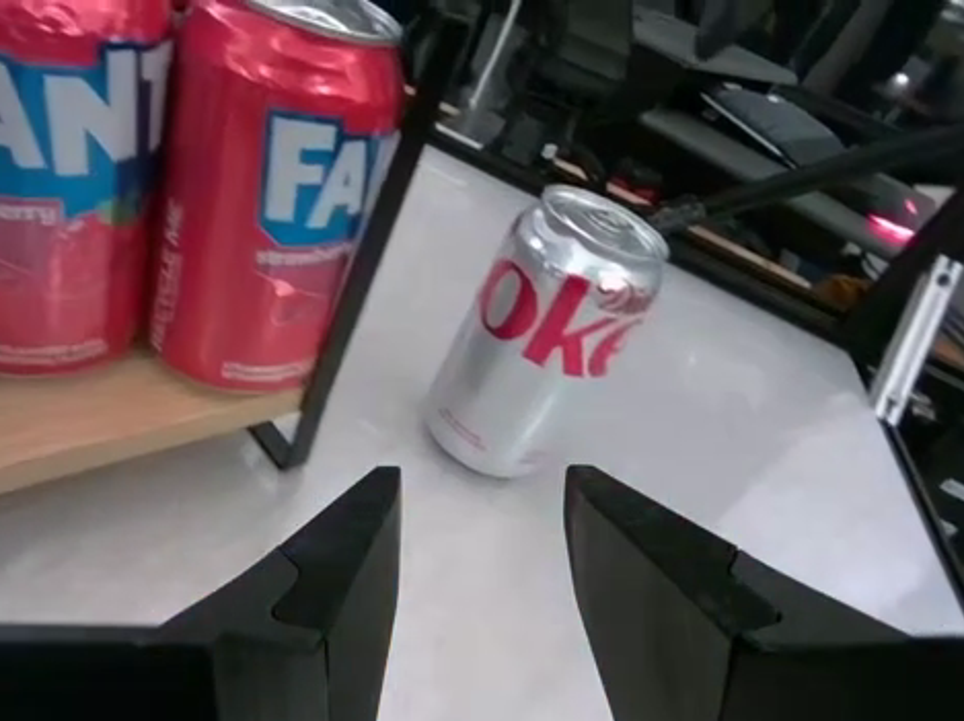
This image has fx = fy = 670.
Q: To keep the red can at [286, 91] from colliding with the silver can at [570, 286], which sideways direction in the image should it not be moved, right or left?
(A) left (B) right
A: (B)
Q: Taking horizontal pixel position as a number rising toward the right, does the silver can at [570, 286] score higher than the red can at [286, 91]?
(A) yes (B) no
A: (A)
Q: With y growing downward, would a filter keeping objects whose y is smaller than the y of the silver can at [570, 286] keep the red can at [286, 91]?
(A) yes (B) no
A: (A)
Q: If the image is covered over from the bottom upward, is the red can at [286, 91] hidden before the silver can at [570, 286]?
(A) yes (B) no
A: (B)
